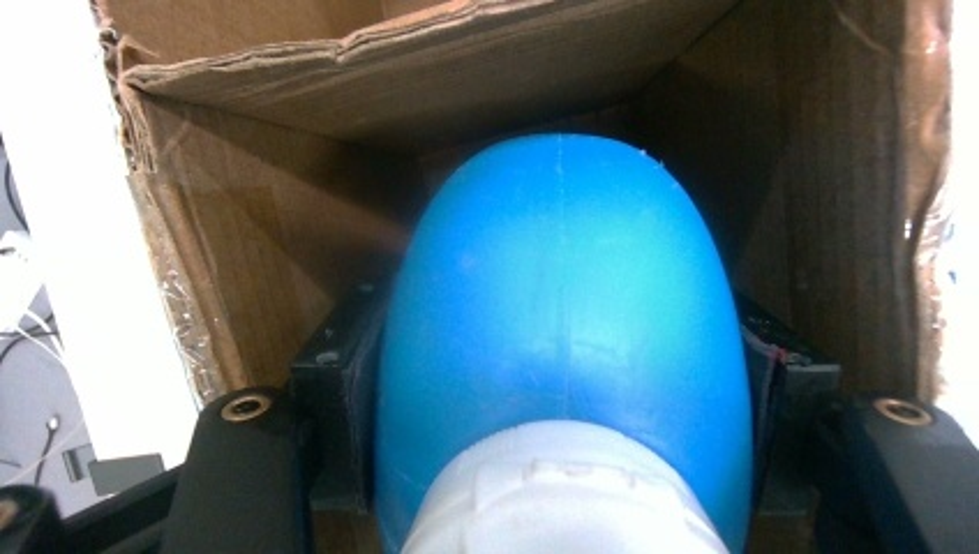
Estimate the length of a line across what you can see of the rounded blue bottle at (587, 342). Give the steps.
Real size ≈ 5.4 cm
Edge pixels: (386, 342), (740, 342)
Apparent size = 740 - 386 = 354 px
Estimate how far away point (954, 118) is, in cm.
6.0
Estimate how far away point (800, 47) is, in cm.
8.3
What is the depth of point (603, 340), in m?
0.067
